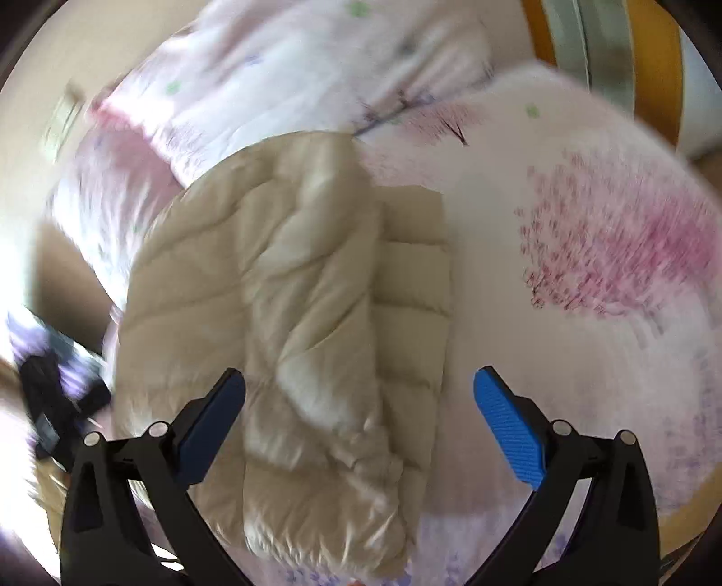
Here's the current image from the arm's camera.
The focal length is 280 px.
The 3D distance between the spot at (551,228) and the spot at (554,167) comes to 8.2 centimeters.
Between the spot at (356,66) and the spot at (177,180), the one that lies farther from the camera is the spot at (177,180).
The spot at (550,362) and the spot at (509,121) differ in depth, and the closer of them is the spot at (550,362).
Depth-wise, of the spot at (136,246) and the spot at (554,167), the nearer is the spot at (554,167).
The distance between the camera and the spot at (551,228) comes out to 18.5 centimeters.
